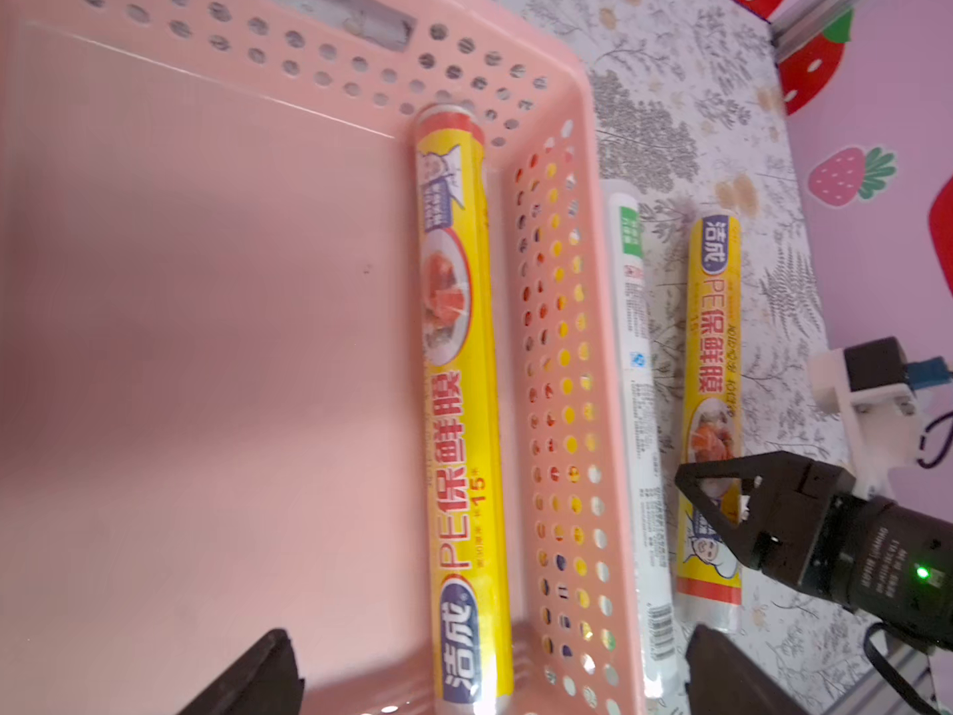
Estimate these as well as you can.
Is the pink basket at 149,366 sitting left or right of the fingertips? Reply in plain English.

To grasp the pink basket at 149,366, the jaws have to slide left.

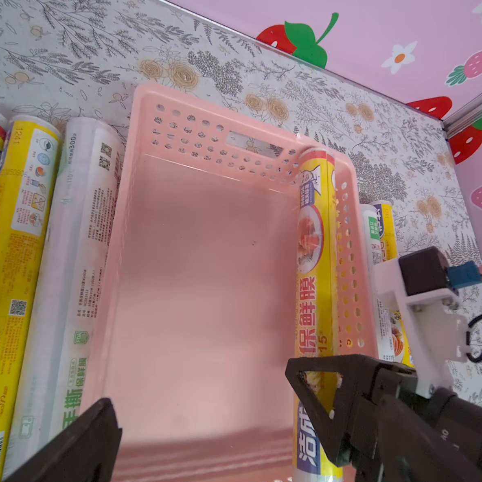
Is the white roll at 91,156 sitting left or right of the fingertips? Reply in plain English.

To grasp the white roll at 91,156, the jaws have to slide left.

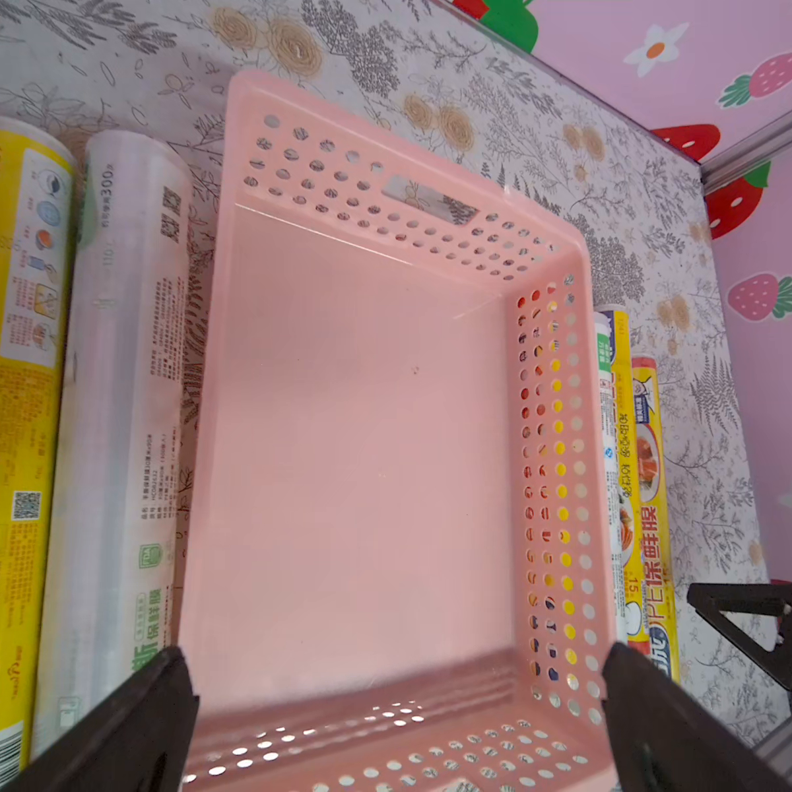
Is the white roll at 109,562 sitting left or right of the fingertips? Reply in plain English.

To grasp the white roll at 109,562, the jaws have to slide left.

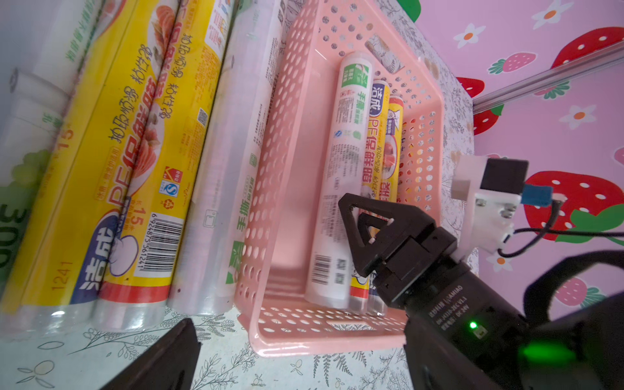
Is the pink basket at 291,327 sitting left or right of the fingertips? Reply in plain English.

To grasp the pink basket at 291,327, the jaws have to slide left.

